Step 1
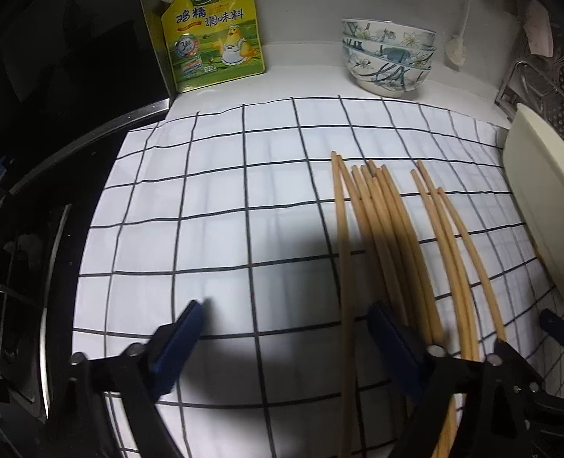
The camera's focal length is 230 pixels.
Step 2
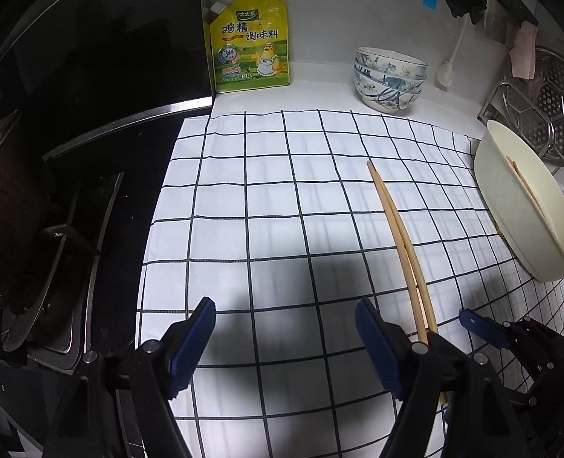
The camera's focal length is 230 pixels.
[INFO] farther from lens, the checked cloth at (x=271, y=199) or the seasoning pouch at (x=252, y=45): The seasoning pouch
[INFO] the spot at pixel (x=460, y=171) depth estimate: 0.258 metres
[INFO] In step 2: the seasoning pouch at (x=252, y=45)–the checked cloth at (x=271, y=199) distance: 0.282 metres
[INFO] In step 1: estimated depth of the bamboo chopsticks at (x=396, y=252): 0.128 metres
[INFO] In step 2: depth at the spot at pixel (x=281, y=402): 0.121 metres
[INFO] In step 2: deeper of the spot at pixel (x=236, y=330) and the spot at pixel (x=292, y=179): The spot at pixel (x=292, y=179)
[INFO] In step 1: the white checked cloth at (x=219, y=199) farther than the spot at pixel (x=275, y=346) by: 0.046 metres
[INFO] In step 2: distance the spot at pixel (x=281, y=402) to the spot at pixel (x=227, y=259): 0.113 metres
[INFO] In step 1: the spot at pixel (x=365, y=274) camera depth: 0.124 metres
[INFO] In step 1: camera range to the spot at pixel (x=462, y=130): 0.195 metres
